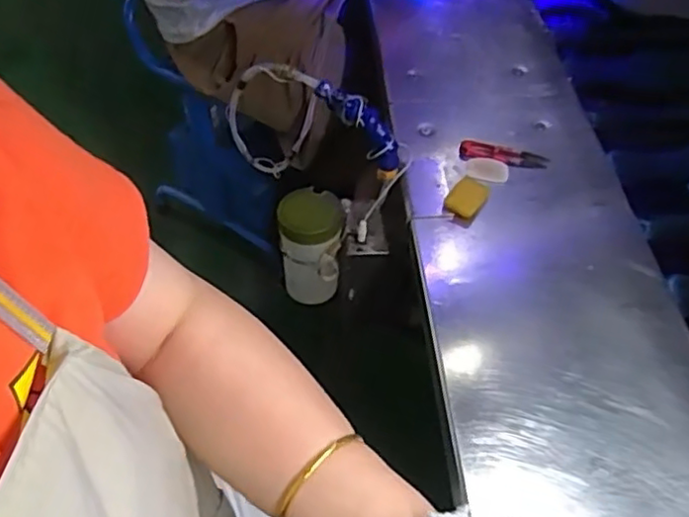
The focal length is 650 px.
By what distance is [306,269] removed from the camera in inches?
30.30

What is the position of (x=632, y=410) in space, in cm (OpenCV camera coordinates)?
(24.5, 13.0, 56.9)

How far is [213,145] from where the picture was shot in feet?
4.48

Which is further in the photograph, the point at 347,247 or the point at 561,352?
the point at 347,247

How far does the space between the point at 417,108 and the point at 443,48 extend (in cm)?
15.1

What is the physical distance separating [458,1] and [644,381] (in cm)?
63.9

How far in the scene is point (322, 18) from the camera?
1.08 metres

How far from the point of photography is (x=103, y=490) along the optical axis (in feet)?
0.71

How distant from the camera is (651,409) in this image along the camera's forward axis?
571 mm

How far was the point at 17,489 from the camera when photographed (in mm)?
180

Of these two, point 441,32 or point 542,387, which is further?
point 441,32

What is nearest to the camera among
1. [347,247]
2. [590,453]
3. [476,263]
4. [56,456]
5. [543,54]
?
[56,456]

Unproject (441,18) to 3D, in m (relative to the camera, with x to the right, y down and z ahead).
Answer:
(0.144, -0.358, 0.961)

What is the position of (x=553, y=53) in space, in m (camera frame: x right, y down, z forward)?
(0.283, -0.279, 0.888)

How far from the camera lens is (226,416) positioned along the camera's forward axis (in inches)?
13.26

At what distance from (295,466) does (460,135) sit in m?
0.55

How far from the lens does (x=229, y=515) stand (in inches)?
17.24

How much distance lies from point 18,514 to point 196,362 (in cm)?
17.0

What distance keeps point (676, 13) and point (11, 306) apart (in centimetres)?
108.0

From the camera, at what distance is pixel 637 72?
95.0cm

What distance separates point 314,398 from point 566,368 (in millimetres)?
317

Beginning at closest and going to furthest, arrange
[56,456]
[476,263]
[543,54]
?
[56,456]
[476,263]
[543,54]

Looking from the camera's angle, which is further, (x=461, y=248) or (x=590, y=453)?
(x=461, y=248)
